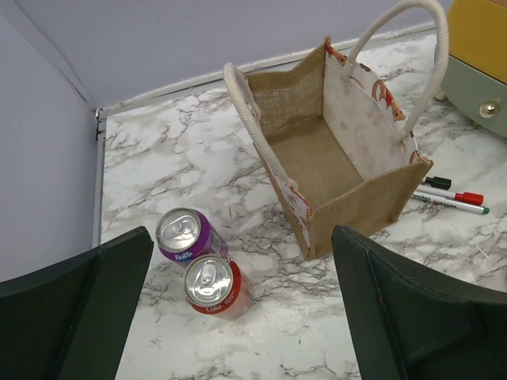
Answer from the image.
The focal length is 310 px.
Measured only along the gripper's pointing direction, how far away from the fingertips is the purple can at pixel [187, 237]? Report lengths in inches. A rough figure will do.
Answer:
roughly 4 in
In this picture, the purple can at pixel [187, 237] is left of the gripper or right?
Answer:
left
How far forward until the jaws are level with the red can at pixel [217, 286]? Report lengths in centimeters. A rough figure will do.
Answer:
roughly 5 cm
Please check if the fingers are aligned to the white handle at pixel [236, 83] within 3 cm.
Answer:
yes
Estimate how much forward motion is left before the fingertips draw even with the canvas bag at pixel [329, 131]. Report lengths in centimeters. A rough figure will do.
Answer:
roughly 32 cm
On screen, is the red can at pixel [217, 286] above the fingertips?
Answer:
no
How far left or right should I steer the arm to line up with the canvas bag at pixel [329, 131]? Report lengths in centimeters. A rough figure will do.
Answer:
right: 13 cm
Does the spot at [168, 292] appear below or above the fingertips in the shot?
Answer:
below
